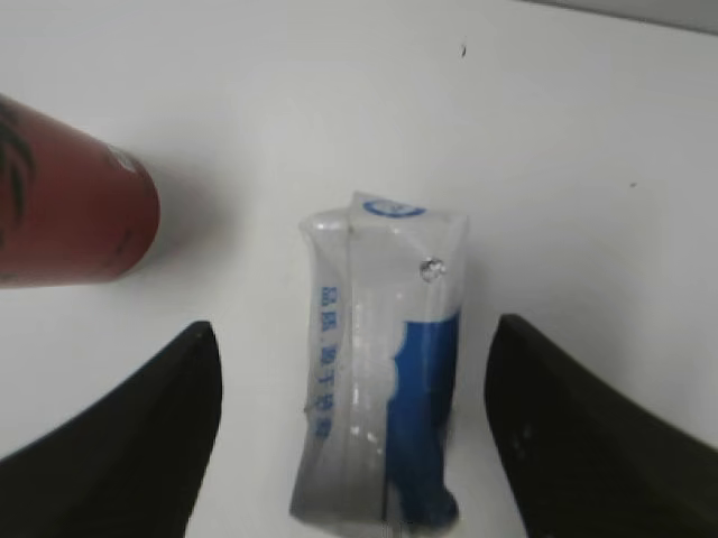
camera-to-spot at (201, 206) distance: 20.5 cm
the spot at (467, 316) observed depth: 19.6 cm
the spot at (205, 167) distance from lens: 20.5 cm
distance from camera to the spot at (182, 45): 20.7 cm
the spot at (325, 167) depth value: 20.1 cm
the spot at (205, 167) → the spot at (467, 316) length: 11.0 cm
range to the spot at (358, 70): 20.2 cm
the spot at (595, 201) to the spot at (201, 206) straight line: 14.2 cm
